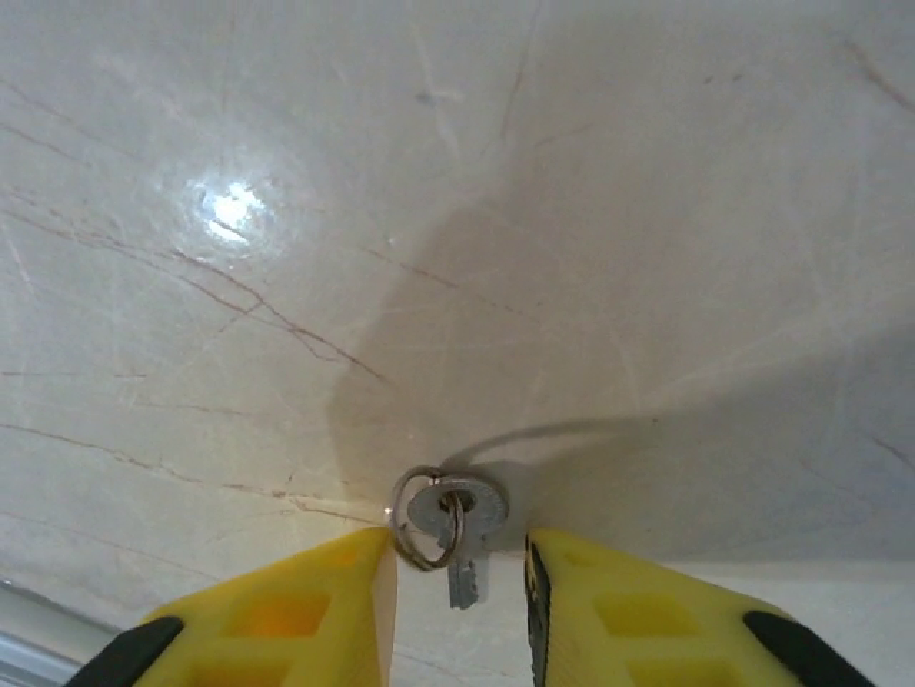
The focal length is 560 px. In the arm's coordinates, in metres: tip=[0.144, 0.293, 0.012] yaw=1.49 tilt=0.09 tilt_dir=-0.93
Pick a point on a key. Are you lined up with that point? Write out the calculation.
Key: pixel (458, 518)
Going straight down, the gripper lands at: (460, 549)
Offset right in the picture ≈ -0.001 m
Offset up in the picture ≈ 0.008 m
Picture right, in the arm's axes = (cos(yaw), sin(yaw)) = (cos(1.49), sin(1.49)) = (0.081, 0.997)
Picture up, in the arm's axes = (-sin(yaw), cos(yaw)) = (-0.997, 0.081)
Move = offset right * picture right + offset up * picture up = -0.001 * (0.081, 0.997) + 0.008 * (-0.997, 0.081) = (-0.008, 0.000) m
Goal = tip + move = (0.144, 0.293) + (-0.008, 0.000) = (0.136, 0.293) m
Length of the move = sqrt((-0.008)^2 + 0.000^2) = 0.008 m
Lined up (within 0.02 m)? 0.008 < 0.02, so yes
